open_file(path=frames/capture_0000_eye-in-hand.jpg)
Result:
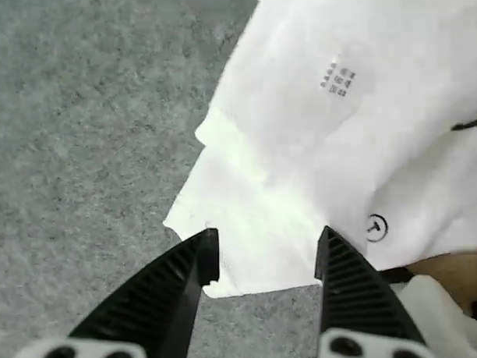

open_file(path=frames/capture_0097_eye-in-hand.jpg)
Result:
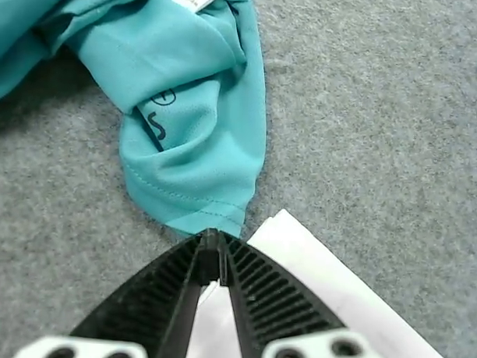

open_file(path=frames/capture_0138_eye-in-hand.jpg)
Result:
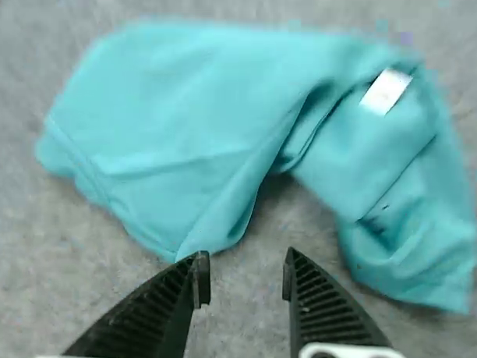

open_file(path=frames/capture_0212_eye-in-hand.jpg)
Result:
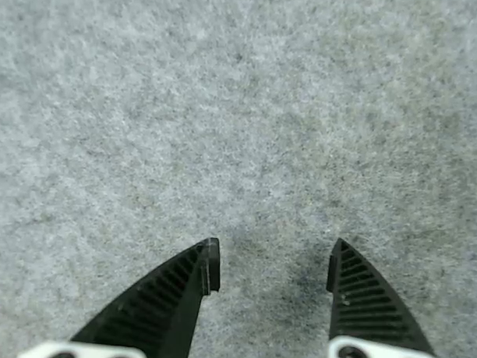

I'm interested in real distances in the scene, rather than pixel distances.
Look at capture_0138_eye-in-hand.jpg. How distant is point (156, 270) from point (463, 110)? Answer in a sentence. The vector from point (463, 110) to point (156, 270) has a length of 17.7 cm.
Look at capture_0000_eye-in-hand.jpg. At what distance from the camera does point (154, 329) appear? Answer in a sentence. From the lens, point (154, 329) is about 8.2 cm away.
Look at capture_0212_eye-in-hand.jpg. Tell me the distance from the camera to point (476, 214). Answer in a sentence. Point (476, 214) sits 12.3 cm from the camera.
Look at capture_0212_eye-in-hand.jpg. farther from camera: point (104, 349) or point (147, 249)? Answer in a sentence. Seen from the camera, of point (104, 349) and point (147, 249) the further one is point (147, 249).
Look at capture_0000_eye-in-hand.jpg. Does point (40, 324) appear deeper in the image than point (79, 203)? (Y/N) Y
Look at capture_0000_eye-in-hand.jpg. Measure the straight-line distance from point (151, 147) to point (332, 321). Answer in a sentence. The straight-line distance between point (151, 147) and point (332, 321) is 12.1 cm.
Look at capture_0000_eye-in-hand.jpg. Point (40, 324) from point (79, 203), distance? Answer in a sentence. A string stretched from point (40, 324) to point (79, 203) would measure 9.7 cm.
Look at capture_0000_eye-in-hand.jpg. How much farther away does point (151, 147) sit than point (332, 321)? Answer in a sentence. The depth offset of point (151, 147) relative to point (332, 321) is 9.0 cm.
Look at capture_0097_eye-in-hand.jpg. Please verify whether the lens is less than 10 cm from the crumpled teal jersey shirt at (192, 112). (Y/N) N
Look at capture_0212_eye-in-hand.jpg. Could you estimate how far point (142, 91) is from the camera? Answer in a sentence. The camera is separated from point (142, 91) by 11.9 cm.
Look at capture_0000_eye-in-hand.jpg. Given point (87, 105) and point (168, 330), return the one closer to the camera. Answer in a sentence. Of point (87, 105) and point (168, 330), the lower depth value goes to point (168, 330).
